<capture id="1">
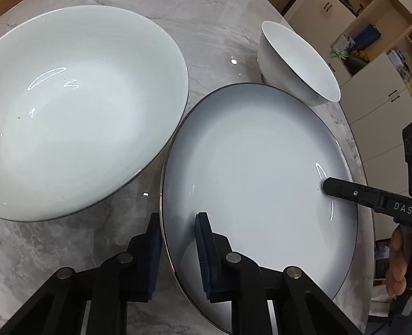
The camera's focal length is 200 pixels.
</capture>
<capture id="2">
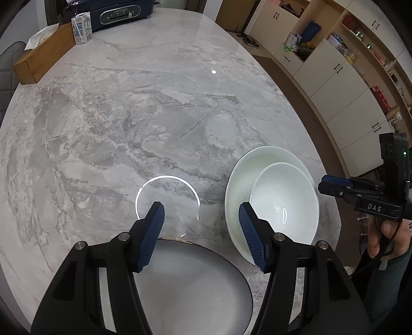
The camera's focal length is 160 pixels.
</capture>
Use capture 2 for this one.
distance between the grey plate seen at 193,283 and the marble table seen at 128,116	26.7 centimetres
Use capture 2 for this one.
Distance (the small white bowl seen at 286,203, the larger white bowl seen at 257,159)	7.6 centimetres
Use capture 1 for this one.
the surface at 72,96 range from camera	12.8 centimetres
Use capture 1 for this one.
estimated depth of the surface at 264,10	35.4 centimetres
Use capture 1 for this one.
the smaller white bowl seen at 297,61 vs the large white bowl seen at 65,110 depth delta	8.9 centimetres
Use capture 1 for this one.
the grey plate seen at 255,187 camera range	16.2 centimetres
